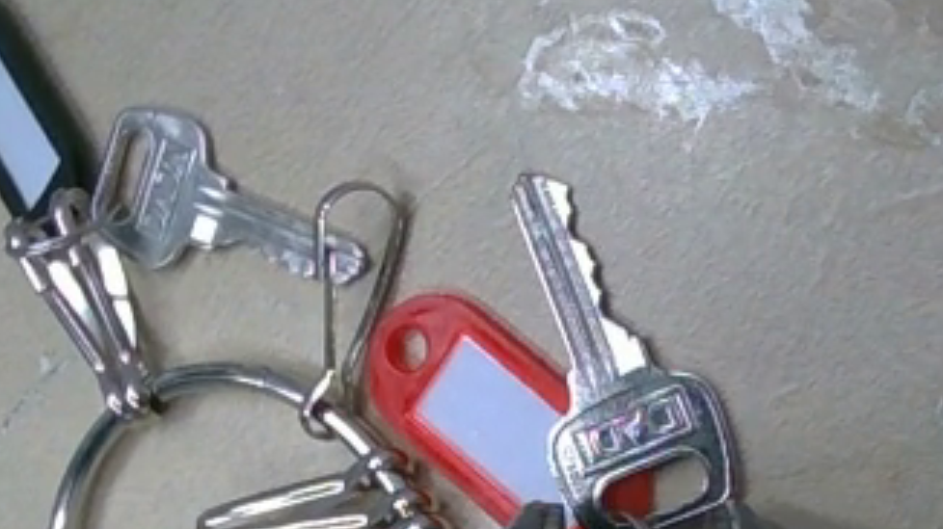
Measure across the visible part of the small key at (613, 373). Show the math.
Physical size ≈ 5.2 cm
Edges: (536, 173), (671, 524)
Size in the image = √((671 − 536)² + (524 − 173)²) = 376 px
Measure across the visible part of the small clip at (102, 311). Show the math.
Physical size ≈ 3.5 cm
Edges: (40, 214), (146, 380)
Size in the image = √((146 − 40)² + (380 − 214)²) = 197 px
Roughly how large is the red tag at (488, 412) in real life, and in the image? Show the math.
Physical size ≈ 3.3 cm
Edges: (381, 322), (547, 461)
Size in the image = √((547 − 381)² + (461 − 322)²) = 217 px
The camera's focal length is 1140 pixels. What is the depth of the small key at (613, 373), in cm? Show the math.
Distance = focal length × physical size ÷ size in the image = 1140 × 5.2 ÷ 376 = 15.8 cm
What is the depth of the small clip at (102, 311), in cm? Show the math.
Distance = focal length × physical size ÷ size in the image = 1140 × 3.5 ÷ 197 = 20.3 cm
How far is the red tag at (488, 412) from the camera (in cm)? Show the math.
Distance = focal length × physical size ÷ size in the image = 1140 × 3.3 ÷ 217 = 17.3 cm
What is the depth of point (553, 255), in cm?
15.9
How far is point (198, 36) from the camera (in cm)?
18.0
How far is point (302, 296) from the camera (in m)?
0.177
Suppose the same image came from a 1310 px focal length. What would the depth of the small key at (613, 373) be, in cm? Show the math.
Distance = focal length × physical size ÷ size in the image = 1310 × 5.2 ÷ 376 = 18.1 cm
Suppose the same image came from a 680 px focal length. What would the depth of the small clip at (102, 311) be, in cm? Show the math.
Distance = focal length × physical size ÷ size in the image = 680 × 3.5 ÷ 197 = 12.1 cm
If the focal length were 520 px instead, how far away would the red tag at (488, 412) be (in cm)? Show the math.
Distance = focal length × physical size ÷ size in the image = 520 × 3.3 ÷ 217 = 7.9 cm
